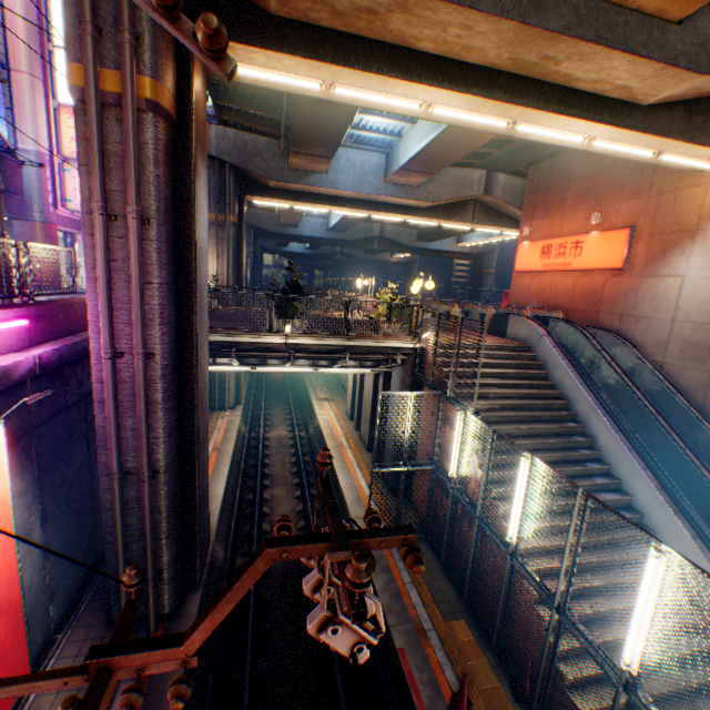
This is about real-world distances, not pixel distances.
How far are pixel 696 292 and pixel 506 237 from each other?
89.7 ft

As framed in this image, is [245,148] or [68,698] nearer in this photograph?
[68,698]

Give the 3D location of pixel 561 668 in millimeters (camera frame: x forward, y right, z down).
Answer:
(6219, 3624, 5490)

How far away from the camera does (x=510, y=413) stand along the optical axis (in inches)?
416

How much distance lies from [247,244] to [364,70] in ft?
116

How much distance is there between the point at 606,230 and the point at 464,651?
16.0 meters

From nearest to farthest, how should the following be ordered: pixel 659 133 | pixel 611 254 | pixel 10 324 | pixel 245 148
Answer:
pixel 10 324
pixel 659 133
pixel 611 254
pixel 245 148

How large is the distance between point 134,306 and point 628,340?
16658mm

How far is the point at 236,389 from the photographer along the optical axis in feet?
73.2

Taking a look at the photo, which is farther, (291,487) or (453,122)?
(291,487)

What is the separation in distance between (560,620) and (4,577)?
8837 mm

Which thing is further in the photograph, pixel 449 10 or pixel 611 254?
pixel 611 254

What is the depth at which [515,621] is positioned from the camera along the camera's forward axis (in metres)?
7.78

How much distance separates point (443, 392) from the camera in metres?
10.7

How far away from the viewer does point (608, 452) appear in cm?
1002

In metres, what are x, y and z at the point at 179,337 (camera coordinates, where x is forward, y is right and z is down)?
(7.85, -3.89, -0.38)

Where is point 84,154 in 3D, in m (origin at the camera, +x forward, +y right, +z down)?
(6.20, -4.72, -3.50)

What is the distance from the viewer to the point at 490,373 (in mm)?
11742

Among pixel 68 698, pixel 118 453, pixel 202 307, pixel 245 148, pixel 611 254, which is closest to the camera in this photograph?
pixel 68 698

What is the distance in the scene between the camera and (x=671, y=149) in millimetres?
10195

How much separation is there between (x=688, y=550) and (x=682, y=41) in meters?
11.2

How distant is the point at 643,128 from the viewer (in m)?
9.41

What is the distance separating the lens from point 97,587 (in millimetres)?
8961
